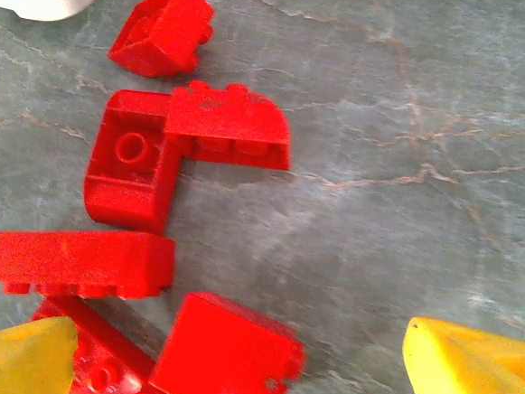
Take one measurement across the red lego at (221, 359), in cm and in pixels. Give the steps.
Actual span ≈ 4.1 cm
Edge pixels: (169, 336), (285, 388)
Apparent span = √((285 - 169)² + (388 - 336)²) = 127 px
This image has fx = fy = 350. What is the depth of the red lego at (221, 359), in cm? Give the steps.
Distance from the camera = focal length × actual span / apparent span = 350 × 4.1 / 127 = 11.3 cm
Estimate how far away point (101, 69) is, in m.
0.182
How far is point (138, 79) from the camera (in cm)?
17.7
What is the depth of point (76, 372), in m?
0.129
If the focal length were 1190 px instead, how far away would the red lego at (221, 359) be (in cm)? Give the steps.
Distance from the camera = focal length × actual span / apparent span = 1190 × 4.1 / 127 = 38.4 cm
